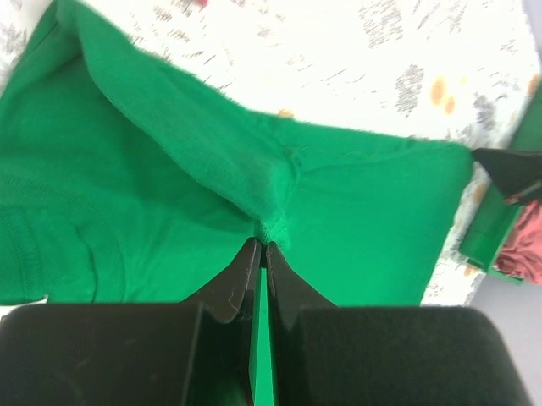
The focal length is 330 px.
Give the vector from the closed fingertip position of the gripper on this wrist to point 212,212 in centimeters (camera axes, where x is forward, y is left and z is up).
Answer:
(12.3, 4.1, 1.3)

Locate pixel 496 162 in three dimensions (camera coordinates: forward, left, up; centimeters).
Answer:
(48.1, -34.0, 6.4)

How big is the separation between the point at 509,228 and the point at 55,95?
64.2 centimetres

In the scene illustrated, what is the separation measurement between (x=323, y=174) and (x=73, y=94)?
224mm

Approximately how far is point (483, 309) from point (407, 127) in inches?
22.91

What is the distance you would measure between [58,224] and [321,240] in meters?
0.26

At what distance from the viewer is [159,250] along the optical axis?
0.855 feet

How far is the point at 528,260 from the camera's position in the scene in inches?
22.93

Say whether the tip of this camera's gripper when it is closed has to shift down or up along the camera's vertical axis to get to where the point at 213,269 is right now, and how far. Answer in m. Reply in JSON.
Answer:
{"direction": "down", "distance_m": 0.038}

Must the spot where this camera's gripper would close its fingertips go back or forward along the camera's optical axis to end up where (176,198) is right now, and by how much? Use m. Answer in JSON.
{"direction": "forward", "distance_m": 0.104}

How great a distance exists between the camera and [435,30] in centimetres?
36.9

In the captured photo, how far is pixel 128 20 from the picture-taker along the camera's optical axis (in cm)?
20.3

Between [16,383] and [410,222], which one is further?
[410,222]

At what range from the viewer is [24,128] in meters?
0.19

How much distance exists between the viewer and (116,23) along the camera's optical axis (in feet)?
0.66

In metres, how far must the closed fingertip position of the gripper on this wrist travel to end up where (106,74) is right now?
0.13

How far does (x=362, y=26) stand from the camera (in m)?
0.31

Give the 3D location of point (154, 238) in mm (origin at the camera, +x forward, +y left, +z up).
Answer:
(255, 85, -25)

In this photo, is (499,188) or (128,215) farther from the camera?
(499,188)

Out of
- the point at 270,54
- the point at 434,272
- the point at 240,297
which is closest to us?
the point at 240,297

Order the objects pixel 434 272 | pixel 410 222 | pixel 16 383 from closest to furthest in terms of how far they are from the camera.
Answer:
pixel 16 383, pixel 410 222, pixel 434 272

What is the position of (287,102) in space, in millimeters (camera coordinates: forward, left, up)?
(289, -20, 90)

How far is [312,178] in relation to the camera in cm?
32.7

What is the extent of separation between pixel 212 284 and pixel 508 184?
531 millimetres

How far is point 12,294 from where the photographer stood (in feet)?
0.67

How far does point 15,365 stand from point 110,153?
0.690 ft

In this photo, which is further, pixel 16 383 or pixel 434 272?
pixel 434 272
